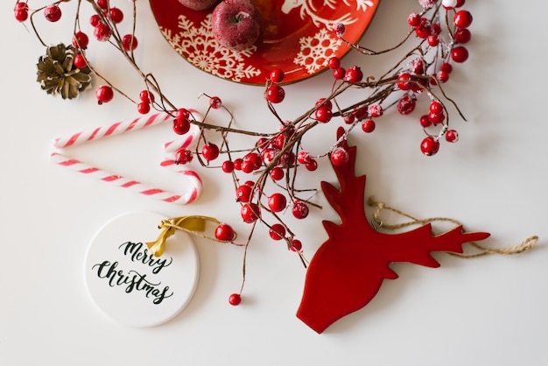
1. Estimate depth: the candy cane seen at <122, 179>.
51.8 centimeters
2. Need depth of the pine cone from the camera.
51.7 centimeters
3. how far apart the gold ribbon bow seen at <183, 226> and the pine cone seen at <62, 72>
13.0 centimeters
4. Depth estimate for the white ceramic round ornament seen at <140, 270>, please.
51.5 centimeters
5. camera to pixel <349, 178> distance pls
50.7 centimeters
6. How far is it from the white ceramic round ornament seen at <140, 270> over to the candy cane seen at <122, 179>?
6.1 centimeters
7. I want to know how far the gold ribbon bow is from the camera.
50.8 centimeters
